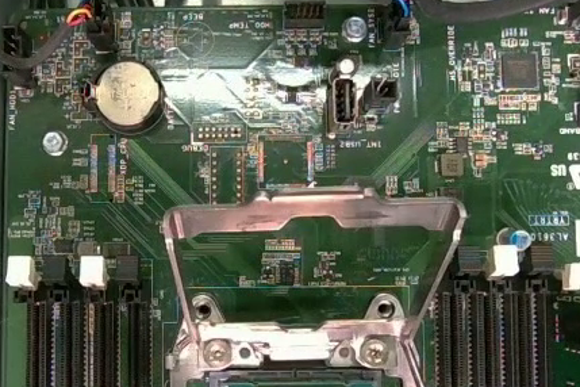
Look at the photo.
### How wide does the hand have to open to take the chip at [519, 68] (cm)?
1.2cm

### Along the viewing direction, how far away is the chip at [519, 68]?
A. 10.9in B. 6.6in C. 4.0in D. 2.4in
B

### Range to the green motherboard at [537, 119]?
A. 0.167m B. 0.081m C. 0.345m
A

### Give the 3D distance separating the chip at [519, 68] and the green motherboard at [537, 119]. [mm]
17mm

